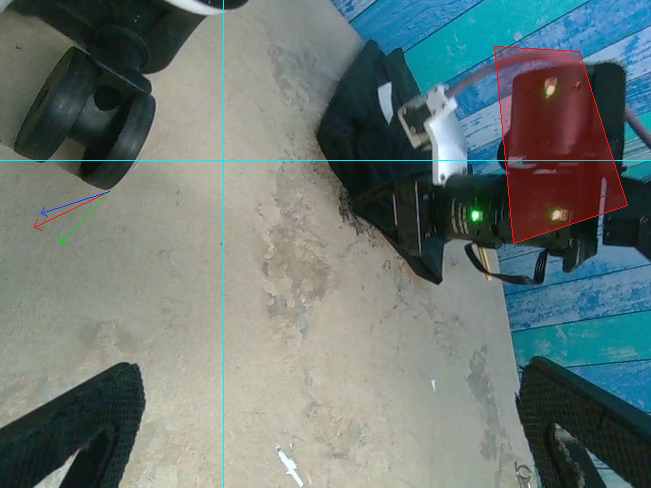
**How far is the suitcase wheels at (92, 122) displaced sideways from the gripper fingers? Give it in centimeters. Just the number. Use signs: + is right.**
-11.4

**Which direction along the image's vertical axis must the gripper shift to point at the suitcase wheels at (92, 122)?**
up

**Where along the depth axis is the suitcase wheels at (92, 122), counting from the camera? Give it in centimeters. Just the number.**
18.8

